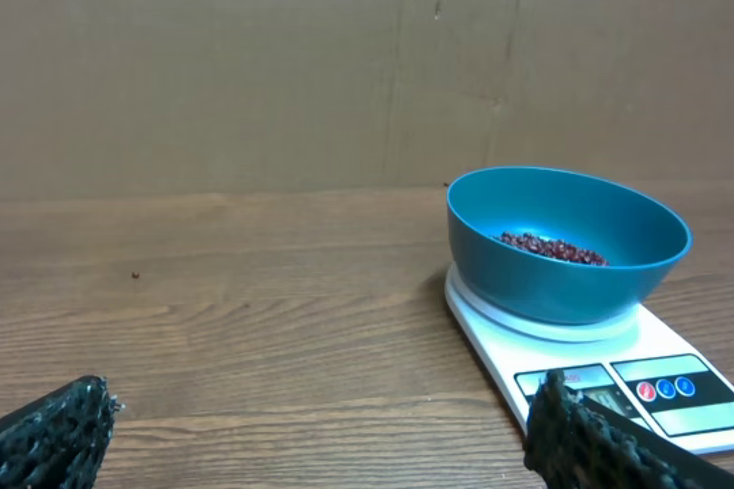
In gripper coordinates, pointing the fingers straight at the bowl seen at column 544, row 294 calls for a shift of 5.6 in right and 3.3 in down.
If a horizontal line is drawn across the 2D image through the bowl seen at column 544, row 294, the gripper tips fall below it.
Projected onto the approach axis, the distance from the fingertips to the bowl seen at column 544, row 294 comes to 6.9 in.
